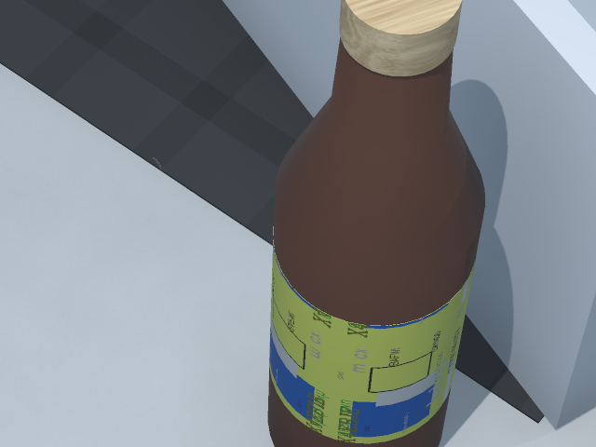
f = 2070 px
- Answer this for the image: the bottle at (374, 239) closer to the camera than the surface at (110, 295)? Write 1 for yes and 0 for no.
- 1
- Camera-wise, the surface at (543, 209) or the surface at (6, 65), which is closer? Reply in plain English.
- Should be the surface at (543, 209).
- Which of the surface at (559, 192) and the surface at (93, 102) is at the greater distance from the camera? Reply in plain English.
- The surface at (93, 102) is the more distant one.
- how far away is the surface at (349, 190) from the camera in this shot
Reply in plain English.
- Looks like 0.554 m.
